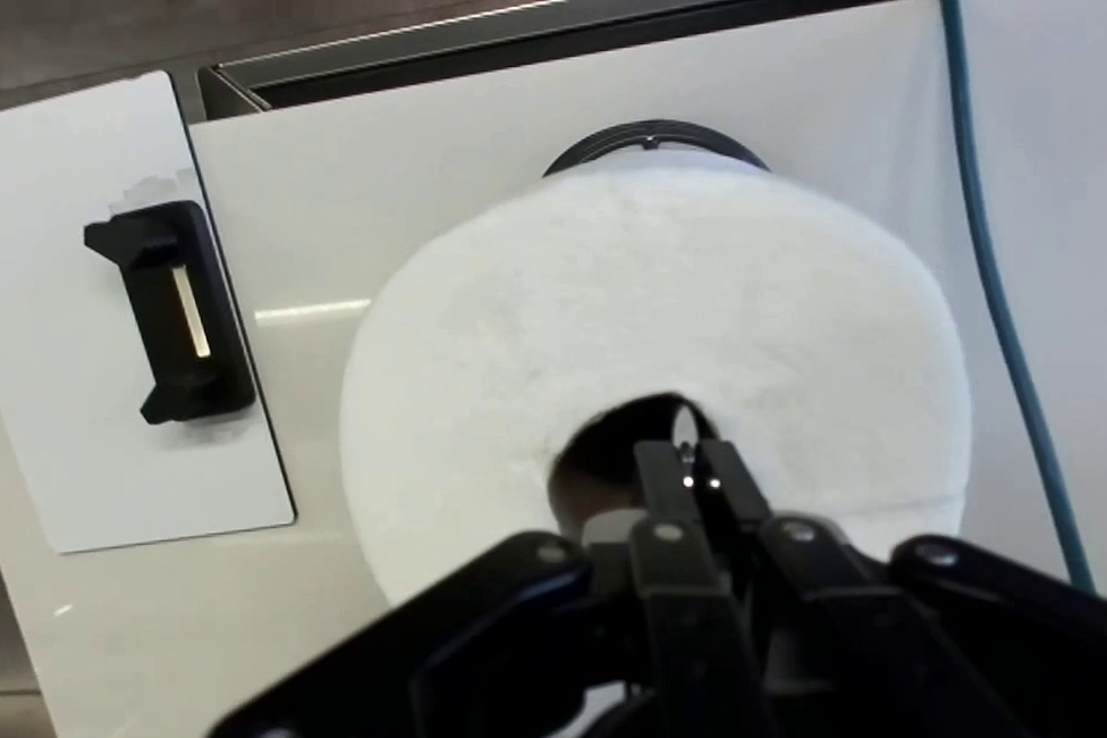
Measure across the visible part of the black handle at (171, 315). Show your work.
Actual size: about 13.9 cm
Edge pixels: (139, 209), (202, 417)
Size in pixels = sqrt((202 - 139)^2 + (417 - 209)^2) = 217 px
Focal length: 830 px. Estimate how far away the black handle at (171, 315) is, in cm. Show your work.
Depth = focal length * actual size / size in pixels = 830 * 13.9 / 217 = 53.2 cm
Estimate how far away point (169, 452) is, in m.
0.591
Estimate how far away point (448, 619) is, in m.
0.105
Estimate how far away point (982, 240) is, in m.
0.423
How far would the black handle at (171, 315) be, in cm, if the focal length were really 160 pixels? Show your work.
Depth = focal length * actual size / size in pixels = 160 * 13.9 / 217 = 10.2 cm
